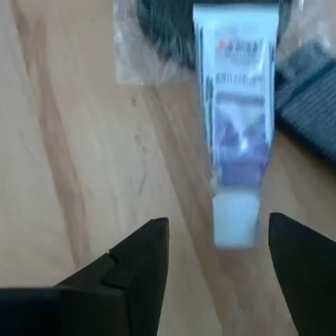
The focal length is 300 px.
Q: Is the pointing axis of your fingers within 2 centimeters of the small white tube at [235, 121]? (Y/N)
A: N.
